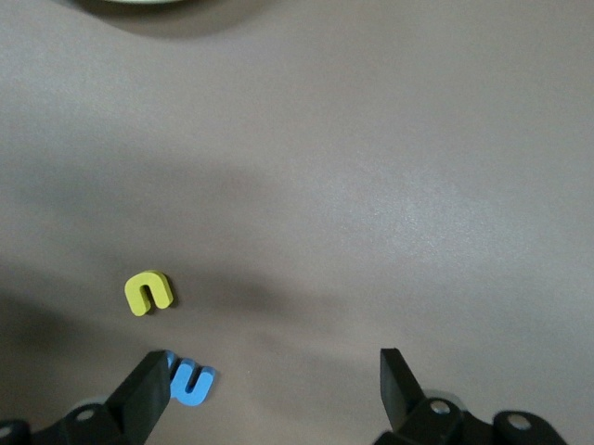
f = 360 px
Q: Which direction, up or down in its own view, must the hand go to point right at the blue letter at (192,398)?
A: down
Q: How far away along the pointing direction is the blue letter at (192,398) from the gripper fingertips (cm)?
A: ~4.9 cm
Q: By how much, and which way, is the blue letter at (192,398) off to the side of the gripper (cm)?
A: left 5.4 cm
